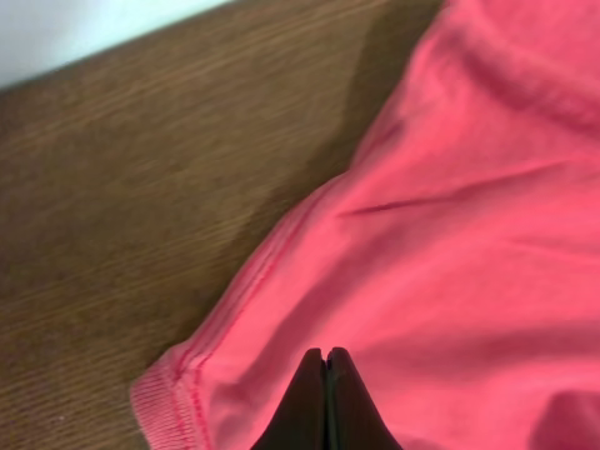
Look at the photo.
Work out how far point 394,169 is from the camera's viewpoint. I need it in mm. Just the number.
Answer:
147
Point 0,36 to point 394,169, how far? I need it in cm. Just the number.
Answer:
15.0
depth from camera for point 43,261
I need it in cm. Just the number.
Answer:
16.4
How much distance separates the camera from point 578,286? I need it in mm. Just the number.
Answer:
136
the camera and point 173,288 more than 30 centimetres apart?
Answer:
no
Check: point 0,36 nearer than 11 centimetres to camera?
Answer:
no
